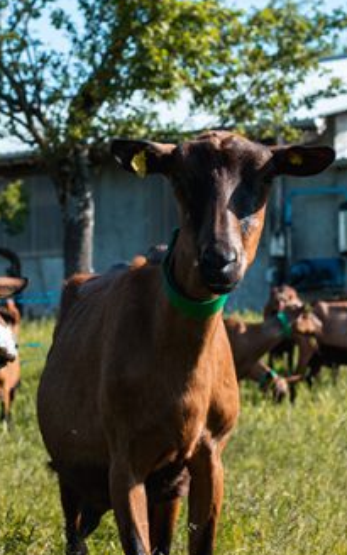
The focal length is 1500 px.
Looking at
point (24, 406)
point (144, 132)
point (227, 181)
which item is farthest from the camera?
point (144, 132)

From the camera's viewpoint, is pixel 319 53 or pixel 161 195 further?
pixel 161 195

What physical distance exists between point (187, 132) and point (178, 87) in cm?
109

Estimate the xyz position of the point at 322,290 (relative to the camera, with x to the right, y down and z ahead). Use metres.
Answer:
(2.98, 0.25, 30.23)

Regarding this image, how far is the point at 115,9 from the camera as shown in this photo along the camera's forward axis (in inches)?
814

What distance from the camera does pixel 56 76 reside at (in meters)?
21.7

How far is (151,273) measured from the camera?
609cm

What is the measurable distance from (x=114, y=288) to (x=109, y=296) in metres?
0.07

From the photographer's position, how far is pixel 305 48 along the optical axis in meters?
23.2

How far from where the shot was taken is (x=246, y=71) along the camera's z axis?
22.4m

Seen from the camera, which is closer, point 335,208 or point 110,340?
point 110,340

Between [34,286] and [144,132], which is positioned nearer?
[144,132]

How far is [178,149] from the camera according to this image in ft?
17.2

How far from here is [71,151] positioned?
2174 centimetres

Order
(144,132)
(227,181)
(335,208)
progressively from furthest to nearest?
1. (335,208)
2. (144,132)
3. (227,181)

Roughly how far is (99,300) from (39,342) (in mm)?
15076

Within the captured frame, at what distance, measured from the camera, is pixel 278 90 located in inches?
906

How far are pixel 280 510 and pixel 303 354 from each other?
9.28 metres

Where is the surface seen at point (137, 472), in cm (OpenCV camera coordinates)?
(-14, 75, 577)

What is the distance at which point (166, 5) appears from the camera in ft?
65.7

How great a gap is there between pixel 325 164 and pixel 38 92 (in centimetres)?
1662

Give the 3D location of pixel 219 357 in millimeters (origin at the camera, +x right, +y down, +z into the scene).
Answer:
(178, 314, 5912)

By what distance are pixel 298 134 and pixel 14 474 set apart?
1665 centimetres
